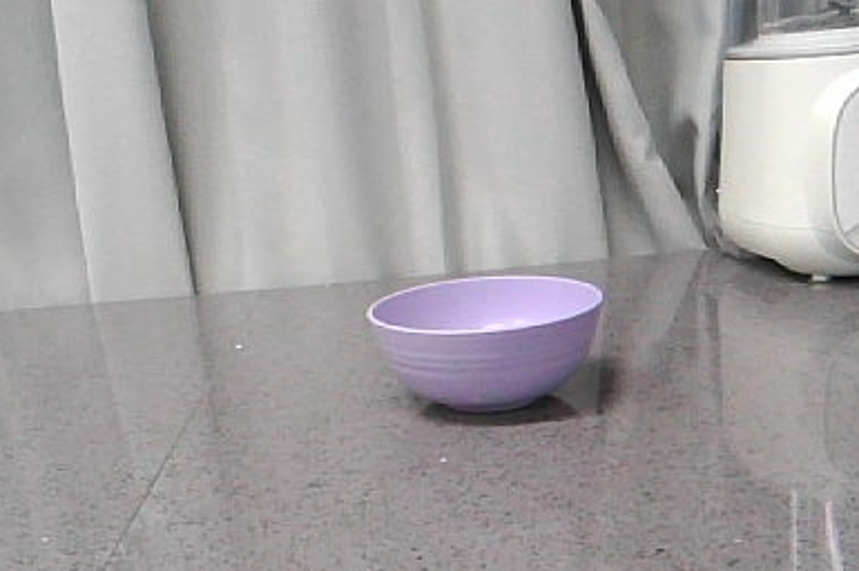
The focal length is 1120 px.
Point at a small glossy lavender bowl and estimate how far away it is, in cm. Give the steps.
Location: (483, 344)
Edges: (382, 350), (591, 337)
Size in the image = sqrt((591 - 382)**2 + (350 - 337)**2) = 209 px
Physical size ~ 11.4 cm
Distance = focal length * physical size / size in the image = 1120 * 11.4 / 209 = 61.1 cm
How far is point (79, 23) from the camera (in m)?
0.952
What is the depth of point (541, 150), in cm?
100.1
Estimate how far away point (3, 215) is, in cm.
101.0
